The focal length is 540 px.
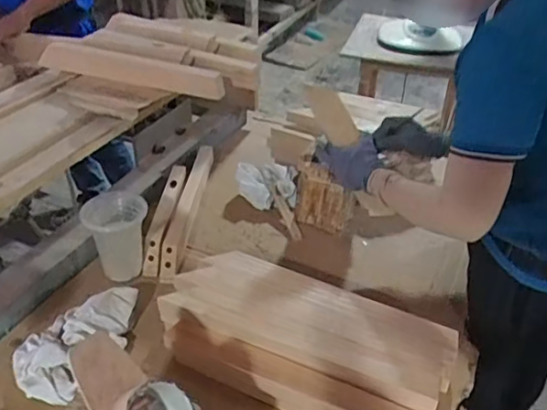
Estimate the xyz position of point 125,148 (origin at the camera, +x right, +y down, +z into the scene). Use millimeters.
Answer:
(-456, -173, 1673)

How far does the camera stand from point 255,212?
1191mm

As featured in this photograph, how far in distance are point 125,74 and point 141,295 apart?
1.387ft

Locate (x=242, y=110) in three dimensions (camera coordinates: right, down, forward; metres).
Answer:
(-0.084, -0.254, 1.461)

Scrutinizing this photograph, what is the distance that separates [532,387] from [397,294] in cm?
31.7

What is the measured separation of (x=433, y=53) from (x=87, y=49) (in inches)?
55.40

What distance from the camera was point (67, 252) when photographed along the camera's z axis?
1.007 m

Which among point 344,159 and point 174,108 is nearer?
point 344,159

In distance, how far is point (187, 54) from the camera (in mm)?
1067

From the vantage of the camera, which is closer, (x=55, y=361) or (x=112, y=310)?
(x=55, y=361)

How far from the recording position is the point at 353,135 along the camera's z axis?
1092 millimetres

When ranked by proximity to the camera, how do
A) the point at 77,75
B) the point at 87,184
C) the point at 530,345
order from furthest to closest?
1. the point at 87,184
2. the point at 77,75
3. the point at 530,345

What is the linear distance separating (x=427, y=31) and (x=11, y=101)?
1.438 m

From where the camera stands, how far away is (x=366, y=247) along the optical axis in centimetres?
112.4

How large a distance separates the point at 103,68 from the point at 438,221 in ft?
2.282

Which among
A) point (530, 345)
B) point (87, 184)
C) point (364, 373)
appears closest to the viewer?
point (364, 373)

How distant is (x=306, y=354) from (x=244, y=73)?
54.6 cm

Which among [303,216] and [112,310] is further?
[303,216]

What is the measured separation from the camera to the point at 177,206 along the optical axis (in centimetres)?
112.7

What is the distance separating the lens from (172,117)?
4.257 ft

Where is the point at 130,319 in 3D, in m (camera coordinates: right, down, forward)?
(-0.239, 0.192, 0.910)

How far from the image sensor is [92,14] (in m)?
1.629

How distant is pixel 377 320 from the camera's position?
0.836 meters
